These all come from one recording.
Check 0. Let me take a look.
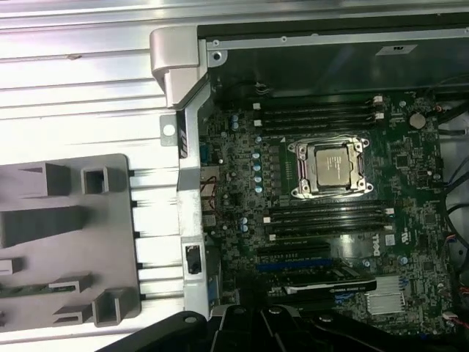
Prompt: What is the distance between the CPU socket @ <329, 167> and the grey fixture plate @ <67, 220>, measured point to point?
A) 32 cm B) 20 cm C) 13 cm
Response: A

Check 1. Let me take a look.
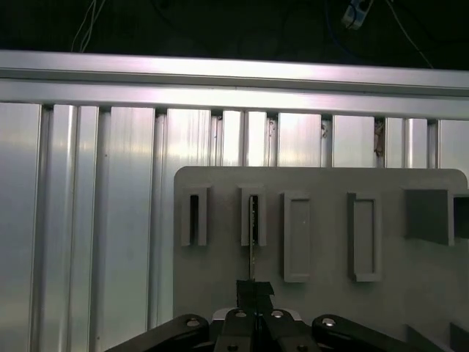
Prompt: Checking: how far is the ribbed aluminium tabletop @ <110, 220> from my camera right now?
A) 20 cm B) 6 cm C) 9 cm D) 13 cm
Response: A

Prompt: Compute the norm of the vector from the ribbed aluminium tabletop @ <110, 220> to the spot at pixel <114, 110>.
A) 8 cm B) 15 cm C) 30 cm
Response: A

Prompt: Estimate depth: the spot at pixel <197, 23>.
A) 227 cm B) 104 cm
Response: B

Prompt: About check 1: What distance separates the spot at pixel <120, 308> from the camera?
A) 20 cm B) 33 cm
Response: A

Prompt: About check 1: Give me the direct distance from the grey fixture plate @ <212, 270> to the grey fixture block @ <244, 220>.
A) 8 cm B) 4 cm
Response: B

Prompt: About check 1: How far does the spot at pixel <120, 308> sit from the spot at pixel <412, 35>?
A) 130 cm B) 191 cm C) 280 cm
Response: A

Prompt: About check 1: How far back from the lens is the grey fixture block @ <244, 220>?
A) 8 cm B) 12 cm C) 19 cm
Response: C

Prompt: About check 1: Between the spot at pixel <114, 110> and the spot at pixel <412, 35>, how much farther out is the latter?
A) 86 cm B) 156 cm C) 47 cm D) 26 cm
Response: A

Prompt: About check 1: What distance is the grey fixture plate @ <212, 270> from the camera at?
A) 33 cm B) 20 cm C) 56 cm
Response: B

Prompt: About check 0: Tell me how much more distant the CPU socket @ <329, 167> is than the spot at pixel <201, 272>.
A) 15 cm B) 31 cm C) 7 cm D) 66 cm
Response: A

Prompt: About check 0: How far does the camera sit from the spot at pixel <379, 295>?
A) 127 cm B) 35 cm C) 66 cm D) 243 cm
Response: B

